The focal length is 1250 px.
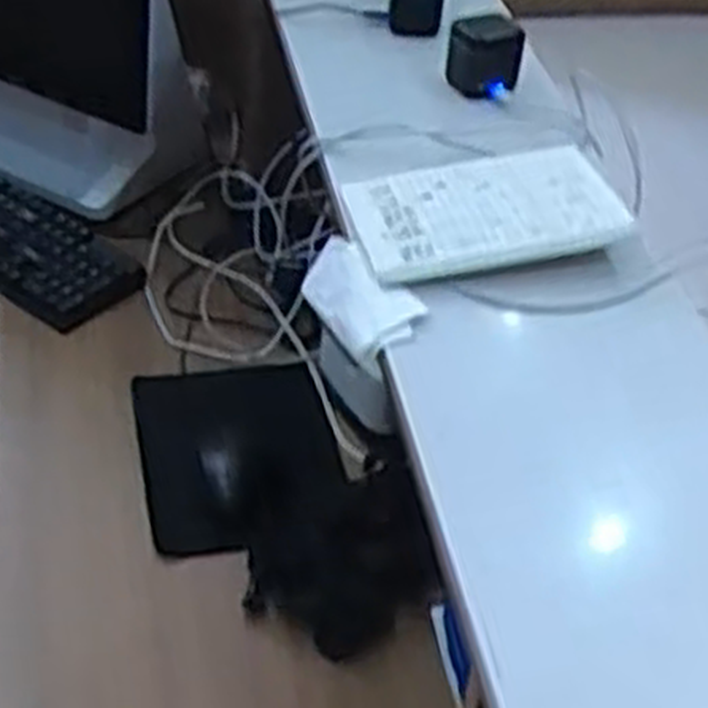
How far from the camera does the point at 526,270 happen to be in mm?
867

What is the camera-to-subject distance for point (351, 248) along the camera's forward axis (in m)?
0.890

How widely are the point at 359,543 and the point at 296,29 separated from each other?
0.474m

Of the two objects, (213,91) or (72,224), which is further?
(213,91)

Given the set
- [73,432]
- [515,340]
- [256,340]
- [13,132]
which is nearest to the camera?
[515,340]

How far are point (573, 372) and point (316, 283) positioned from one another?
0.197 metres

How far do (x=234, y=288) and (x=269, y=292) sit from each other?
4.1cm

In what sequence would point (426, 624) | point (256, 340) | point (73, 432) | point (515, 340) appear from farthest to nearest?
point (256, 340) → point (73, 432) → point (426, 624) → point (515, 340)

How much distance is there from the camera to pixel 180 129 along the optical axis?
1.516m

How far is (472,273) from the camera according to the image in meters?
0.862

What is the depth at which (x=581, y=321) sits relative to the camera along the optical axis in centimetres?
85.3

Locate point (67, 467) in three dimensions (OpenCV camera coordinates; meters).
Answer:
(-0.250, 0.099, 1.083)

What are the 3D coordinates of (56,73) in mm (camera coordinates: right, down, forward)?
(-339, -320, 1416)

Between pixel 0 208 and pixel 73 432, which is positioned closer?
pixel 73 432

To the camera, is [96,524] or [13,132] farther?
[13,132]

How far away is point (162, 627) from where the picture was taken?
3.324 ft

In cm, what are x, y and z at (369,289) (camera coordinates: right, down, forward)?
(1.0, -4.5, 86.5)

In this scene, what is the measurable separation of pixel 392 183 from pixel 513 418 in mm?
237

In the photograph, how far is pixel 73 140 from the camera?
52.61 inches

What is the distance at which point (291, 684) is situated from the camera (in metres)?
0.994

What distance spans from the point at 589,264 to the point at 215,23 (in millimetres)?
683

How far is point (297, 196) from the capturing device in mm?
1304

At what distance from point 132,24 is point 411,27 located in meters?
0.309
